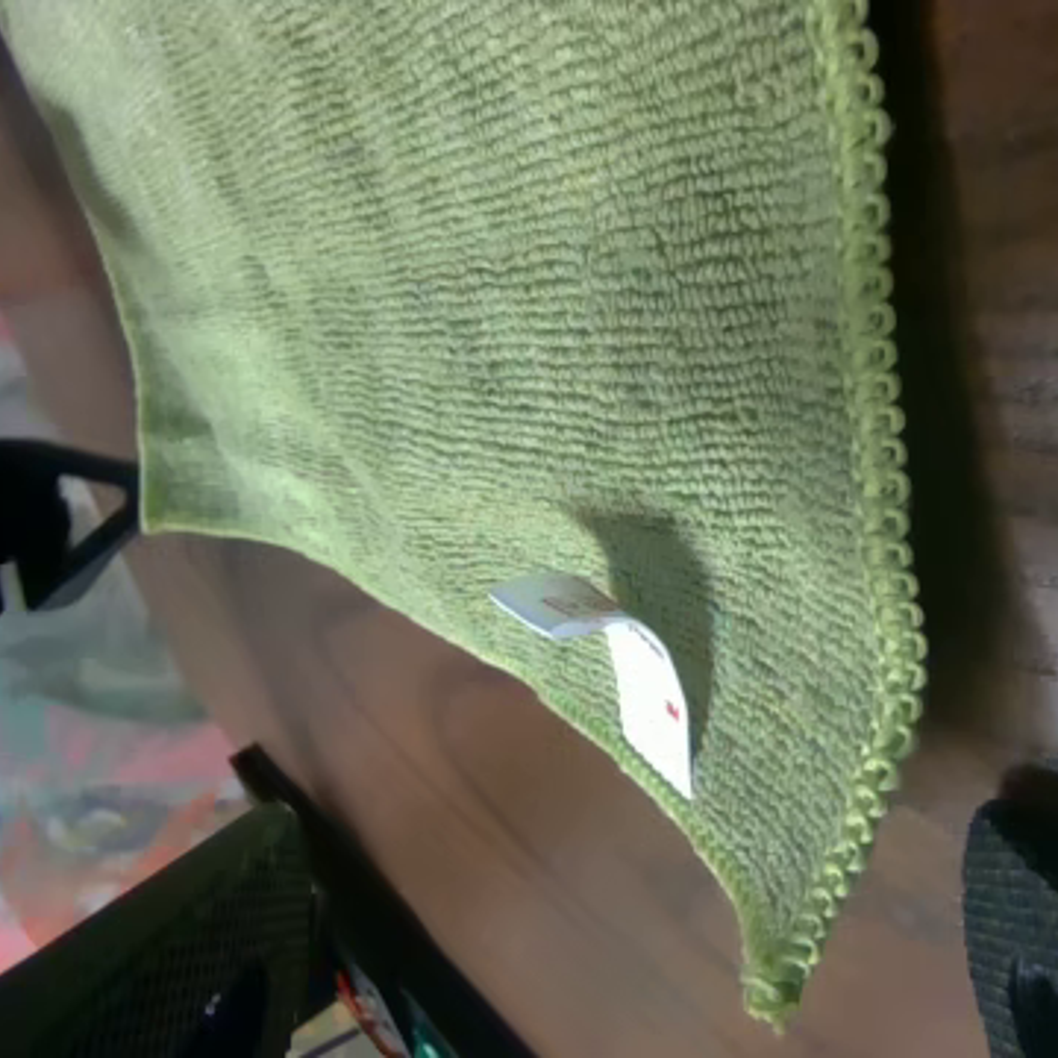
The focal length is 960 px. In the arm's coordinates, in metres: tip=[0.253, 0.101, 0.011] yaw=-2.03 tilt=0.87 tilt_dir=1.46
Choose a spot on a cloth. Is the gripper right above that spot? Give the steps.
Cloth: pixel (492, 221)
Spot straight below the gripper: (748, 777)
Gap right in the picture: about -0.056 m
Gap up in the picture: about 0.043 m
Picture right, in the arm's axes = (cos(yaw), sin(yaw)) = (cos(-2.03), sin(-2.03)) = (-0.443, -0.896)
Picture up, in the arm's axes = (-sin(yaw), cos(yaw)) = (0.896, -0.443)
Move = gap right * picture right + gap up * picture up = -0.056 * (-0.443, -0.896) + 0.043 * (0.896, -0.443) = (0.063, 0.031) m
Target = tip + move = (0.253, 0.101) + (0.063, 0.031) = (0.316, 0.132) m
Length of the move = sqrt(0.063^2 + 0.031^2) = 0.070 m
Lined up (within 0.02 m)? 0.070 >= 0.02, so no
